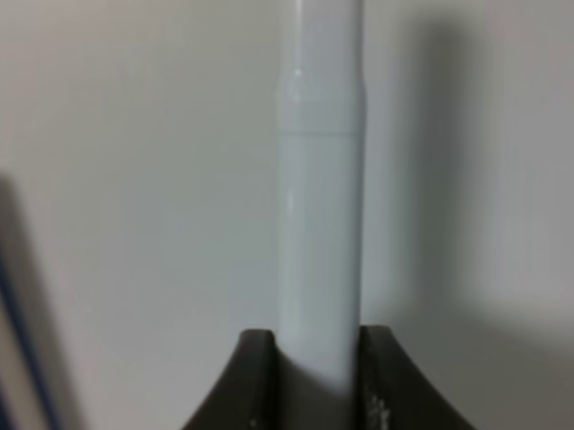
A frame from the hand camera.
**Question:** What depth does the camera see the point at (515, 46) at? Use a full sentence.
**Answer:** From the viewpoint of this photo, the point at (515, 46) is 6.1 inches away.

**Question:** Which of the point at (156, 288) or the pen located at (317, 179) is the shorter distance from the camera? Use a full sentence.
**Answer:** Of the point at (156, 288) and the pen located at (317, 179), the one in front from the camera's view is the pen located at (317, 179).

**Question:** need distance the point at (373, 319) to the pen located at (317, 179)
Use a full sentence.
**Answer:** Going straight from the point at (373, 319) to the pen located at (317, 179) covers 3.3 inches.

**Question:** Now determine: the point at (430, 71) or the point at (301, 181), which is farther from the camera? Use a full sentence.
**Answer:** In terms of distance to the camera, between the point at (430, 71) and the point at (301, 181) the larger belongs to the point at (430, 71).

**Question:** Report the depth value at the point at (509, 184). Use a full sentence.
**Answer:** The estimated depth of the point at (509, 184) from the camera is 6.4 inches.

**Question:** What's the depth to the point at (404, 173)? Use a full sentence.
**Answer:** From where the picture was taken, the point at (404, 173) is about 6.4 inches away.

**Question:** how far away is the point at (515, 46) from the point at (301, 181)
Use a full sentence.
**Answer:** The distance separating the point at (301, 181) and the point at (515, 46) is roughly 3.4 inches.

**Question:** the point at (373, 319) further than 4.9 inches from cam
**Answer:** yes

